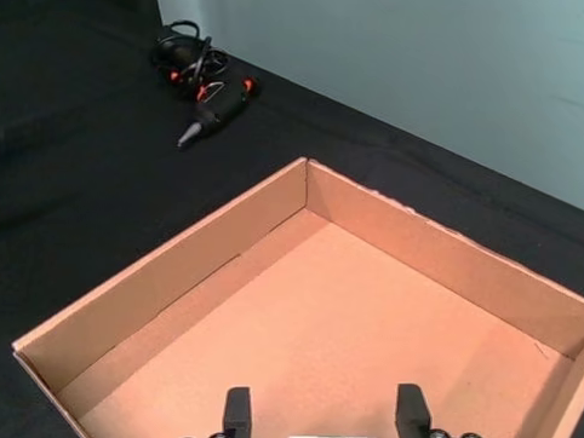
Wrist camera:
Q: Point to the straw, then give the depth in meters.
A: straw not found
